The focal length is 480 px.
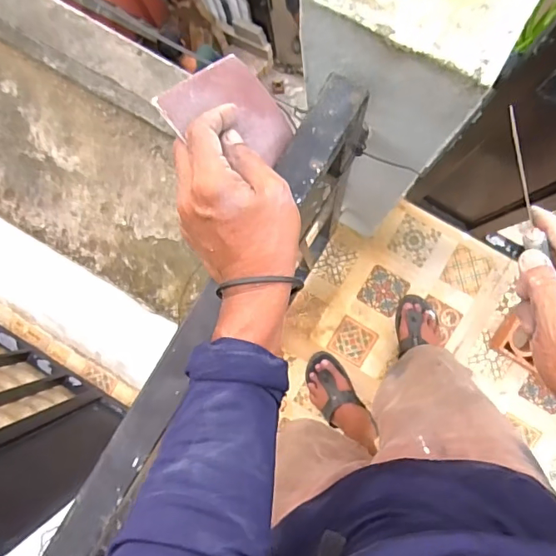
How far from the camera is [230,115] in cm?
36.2

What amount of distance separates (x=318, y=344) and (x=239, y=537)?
3.353 feet

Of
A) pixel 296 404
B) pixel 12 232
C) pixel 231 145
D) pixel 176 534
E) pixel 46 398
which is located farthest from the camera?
pixel 12 232

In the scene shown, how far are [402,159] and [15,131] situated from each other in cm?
221.7

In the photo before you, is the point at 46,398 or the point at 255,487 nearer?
the point at 255,487

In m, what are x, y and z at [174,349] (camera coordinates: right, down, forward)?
(-0.086, 0.059, 0.399)

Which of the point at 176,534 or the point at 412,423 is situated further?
the point at 412,423

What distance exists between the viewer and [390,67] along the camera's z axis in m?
0.413

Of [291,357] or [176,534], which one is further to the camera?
[291,357]

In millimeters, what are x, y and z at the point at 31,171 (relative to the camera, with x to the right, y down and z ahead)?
(-1144, -496, 2219)

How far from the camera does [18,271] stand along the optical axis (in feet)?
5.992

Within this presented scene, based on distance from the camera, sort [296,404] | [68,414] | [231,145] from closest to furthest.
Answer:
[231,145]
[68,414]
[296,404]

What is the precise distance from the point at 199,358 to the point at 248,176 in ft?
0.440

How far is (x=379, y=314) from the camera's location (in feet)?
4.287

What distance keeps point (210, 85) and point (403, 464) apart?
16.41 inches

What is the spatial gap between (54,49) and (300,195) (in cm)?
237.3

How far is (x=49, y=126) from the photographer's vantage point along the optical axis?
7.319 feet

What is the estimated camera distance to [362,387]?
1.287 metres

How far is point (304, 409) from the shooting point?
1316mm

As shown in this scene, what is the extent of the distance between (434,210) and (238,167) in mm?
956

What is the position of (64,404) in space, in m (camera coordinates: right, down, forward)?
(-0.511, 0.304, 1.145)

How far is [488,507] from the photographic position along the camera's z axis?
421mm

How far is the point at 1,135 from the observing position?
2.235m
